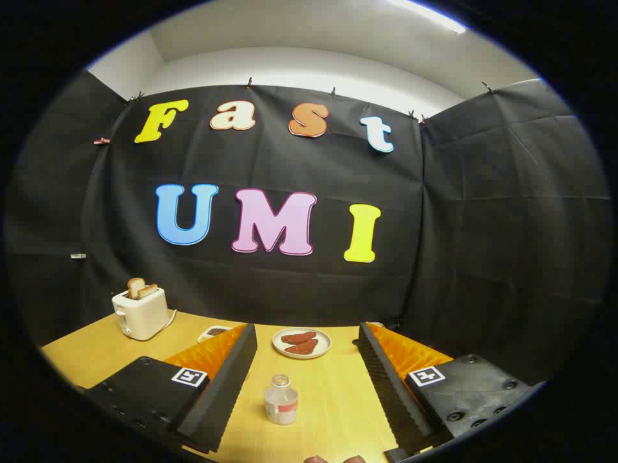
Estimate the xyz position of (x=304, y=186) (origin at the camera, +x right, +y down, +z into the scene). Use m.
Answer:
(-0.022, -0.232, 0.933)

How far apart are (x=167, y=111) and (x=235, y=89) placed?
1.425ft

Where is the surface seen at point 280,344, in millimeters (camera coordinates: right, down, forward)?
(-94, 416, 585)

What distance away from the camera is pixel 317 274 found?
0.912 meters

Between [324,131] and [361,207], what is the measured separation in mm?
493

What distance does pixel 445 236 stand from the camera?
880mm

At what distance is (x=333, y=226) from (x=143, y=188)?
97.5cm

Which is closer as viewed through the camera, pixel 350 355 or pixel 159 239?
pixel 350 355

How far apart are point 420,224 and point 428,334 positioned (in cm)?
67.0

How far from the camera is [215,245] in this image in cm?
84.5

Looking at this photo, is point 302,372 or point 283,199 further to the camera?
point 283,199

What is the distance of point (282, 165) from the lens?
923 millimetres

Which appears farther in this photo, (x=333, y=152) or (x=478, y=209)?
(x=333, y=152)

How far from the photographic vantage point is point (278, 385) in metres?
0.239

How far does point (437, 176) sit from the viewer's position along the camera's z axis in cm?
97.7

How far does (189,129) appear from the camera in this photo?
2.790 ft

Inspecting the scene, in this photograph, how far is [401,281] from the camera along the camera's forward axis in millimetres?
990

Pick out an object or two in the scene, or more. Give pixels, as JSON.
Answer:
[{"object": "small clear bottle", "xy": [281, 399]}]
